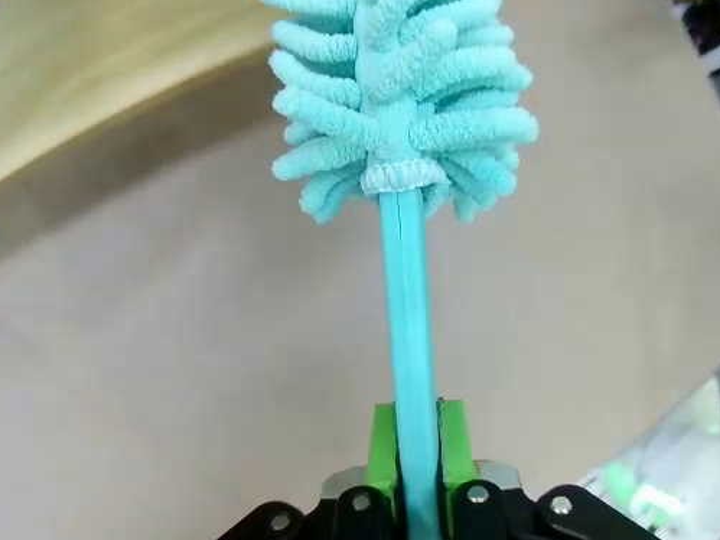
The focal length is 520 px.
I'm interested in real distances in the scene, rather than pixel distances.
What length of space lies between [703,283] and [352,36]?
54.8 centimetres

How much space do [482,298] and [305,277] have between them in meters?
0.152

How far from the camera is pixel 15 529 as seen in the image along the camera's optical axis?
0.350 m

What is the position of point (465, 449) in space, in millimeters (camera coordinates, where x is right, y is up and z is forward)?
(25, -42, 117)

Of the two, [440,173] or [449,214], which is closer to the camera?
[440,173]

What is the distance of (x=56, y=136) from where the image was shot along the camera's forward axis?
0.236 meters

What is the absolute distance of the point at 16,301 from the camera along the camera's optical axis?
0.370m

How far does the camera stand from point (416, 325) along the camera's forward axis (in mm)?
115

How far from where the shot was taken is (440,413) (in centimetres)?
13.2

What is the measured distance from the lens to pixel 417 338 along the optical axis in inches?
4.51

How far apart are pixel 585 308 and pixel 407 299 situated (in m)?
0.401

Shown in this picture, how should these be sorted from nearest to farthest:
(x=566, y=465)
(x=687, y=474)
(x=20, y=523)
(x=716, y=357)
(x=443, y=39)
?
(x=443, y=39)
(x=20, y=523)
(x=566, y=465)
(x=716, y=357)
(x=687, y=474)

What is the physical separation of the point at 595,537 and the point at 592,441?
42.4cm

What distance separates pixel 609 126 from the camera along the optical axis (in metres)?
0.483

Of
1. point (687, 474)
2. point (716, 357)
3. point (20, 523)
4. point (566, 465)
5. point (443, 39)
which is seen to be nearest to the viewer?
point (443, 39)

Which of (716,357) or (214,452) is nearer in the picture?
(214,452)

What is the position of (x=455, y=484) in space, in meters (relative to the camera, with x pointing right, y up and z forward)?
(0.020, -0.047, 0.106)

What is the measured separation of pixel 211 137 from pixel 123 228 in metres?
0.102

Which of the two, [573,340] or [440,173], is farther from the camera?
[573,340]

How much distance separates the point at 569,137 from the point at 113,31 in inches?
16.00

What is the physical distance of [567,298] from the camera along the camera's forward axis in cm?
45.7

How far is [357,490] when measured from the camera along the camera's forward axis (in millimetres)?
106

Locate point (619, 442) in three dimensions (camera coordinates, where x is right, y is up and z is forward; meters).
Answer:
(0.258, -0.171, 0.459)
